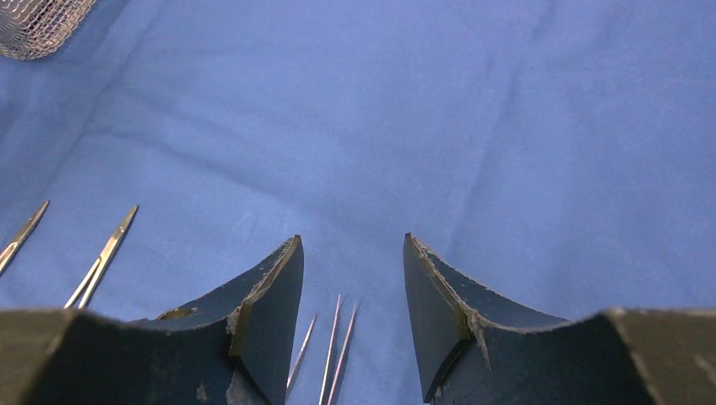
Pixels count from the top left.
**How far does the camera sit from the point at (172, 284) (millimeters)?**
Approx. 257 mm

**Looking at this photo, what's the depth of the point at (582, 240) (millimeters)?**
Approx. 258 mm

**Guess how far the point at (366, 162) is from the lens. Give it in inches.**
Approx. 11 in

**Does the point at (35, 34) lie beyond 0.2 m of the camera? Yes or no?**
Yes

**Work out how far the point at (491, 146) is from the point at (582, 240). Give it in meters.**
Approx. 0.09 m

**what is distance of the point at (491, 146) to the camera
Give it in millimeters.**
Approx. 281 mm

